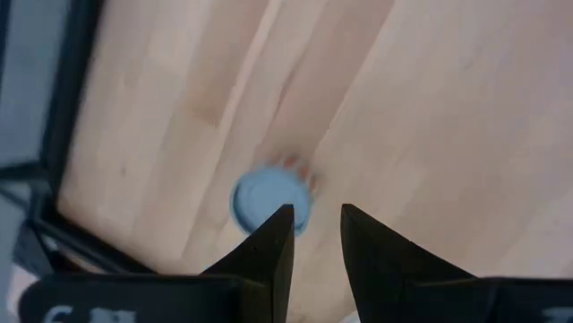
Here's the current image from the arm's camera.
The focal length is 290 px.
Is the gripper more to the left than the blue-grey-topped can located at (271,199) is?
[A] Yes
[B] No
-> [B]
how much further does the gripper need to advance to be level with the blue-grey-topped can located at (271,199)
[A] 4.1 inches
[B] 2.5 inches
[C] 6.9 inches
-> [A]
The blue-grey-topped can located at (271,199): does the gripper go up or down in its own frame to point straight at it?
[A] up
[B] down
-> [B]
